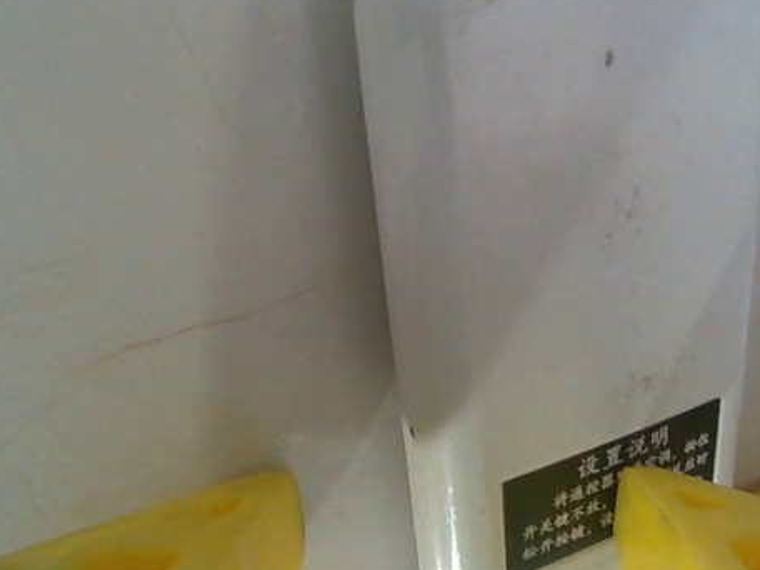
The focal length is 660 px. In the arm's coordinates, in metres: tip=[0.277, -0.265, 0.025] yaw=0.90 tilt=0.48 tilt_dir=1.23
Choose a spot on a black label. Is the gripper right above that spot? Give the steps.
Black label: pixel (562, 504)
Spot straight below the gripper: (456, 501)
Gap right in the image ≈ 0.010 m
Gap up in the image ≈ 0.003 m
Image right, in the arm's axes = (cos(yaw), sin(yaw)) = (cos(0.90), sin(0.90)) = (0.622, 0.783)
Image up, in the arm's axes = (-sin(yaw), cos(yaw)) = (-0.783, 0.622)
Move = gap right × image right + gap up × image up = 0.010 × (0.622, 0.783) + 0.003 × (-0.783, 0.622) = (0.004, 0.010) m
Target = tip + move = (0.277, -0.265) + (0.004, 0.010) = (0.281, -0.255) m
Distance to move = √(0.004² + 0.010²) = 0.011 m
Lined up (within 0.02 m)? 0.011 < 0.02, so yes
